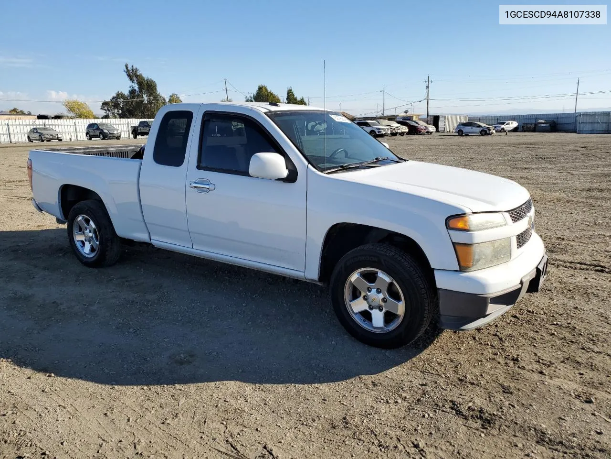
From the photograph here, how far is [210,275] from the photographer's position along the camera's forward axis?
5629 mm

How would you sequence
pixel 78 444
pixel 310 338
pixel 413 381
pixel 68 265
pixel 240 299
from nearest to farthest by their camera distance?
pixel 78 444, pixel 413 381, pixel 310 338, pixel 240 299, pixel 68 265

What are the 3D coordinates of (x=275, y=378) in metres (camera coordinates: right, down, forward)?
(-0.21, 1.07, 3.55)

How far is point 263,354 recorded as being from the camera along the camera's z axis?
389cm

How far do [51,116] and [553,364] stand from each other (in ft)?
221

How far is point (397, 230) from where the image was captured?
3.65 metres

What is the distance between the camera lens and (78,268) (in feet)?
19.6

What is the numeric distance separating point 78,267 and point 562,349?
5262 mm

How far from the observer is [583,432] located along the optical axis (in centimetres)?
285

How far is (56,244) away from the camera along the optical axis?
7.06 metres

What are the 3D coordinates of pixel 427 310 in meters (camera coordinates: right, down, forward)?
(0.90, 0.59, 3.63)

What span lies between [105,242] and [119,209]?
20.2 inches

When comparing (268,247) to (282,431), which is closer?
(282,431)

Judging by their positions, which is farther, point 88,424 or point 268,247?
point 268,247

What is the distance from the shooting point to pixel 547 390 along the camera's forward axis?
328 centimetres

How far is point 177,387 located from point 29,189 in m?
11.0

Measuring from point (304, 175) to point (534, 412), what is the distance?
237 cm

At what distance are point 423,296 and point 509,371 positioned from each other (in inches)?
31.7

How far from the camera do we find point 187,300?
4918 millimetres

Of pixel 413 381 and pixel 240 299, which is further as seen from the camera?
pixel 240 299

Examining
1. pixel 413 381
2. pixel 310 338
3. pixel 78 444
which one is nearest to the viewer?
pixel 78 444

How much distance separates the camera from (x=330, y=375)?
3572 mm

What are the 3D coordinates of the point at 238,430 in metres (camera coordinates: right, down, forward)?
(-0.40, 1.20, 2.96)
